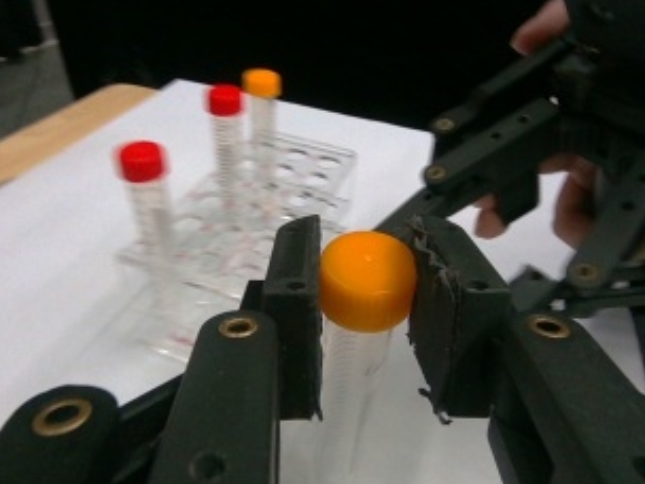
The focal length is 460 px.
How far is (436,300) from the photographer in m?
0.083

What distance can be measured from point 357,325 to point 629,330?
30.1 cm

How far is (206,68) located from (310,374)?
1.286 metres

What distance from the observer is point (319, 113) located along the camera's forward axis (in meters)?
0.529

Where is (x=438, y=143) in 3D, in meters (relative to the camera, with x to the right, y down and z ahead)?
(0.044, -0.038, 0.177)

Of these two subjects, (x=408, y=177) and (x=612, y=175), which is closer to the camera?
(x=612, y=175)

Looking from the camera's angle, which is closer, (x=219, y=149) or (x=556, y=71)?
(x=556, y=71)

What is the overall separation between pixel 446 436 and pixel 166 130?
0.394 m

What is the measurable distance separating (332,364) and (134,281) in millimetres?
246

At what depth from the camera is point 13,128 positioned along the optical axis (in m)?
1.683

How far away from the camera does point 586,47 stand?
0.511ft

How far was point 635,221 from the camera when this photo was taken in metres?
0.124

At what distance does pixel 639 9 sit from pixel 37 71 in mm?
2500

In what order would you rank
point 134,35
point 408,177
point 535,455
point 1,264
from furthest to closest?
point 134,35, point 408,177, point 1,264, point 535,455

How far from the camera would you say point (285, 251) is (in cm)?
8.9

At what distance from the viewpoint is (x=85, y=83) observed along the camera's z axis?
1380 mm

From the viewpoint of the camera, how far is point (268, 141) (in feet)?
1.041

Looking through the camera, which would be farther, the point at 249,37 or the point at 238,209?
the point at 249,37

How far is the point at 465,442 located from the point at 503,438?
191mm

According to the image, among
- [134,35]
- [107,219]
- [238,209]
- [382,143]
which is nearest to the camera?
[238,209]

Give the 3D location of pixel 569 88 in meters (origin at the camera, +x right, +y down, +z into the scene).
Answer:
(0.081, -0.051, 0.151)

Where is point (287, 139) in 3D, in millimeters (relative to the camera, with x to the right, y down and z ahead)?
(-25, -74, 334)

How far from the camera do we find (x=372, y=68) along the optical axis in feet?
3.130
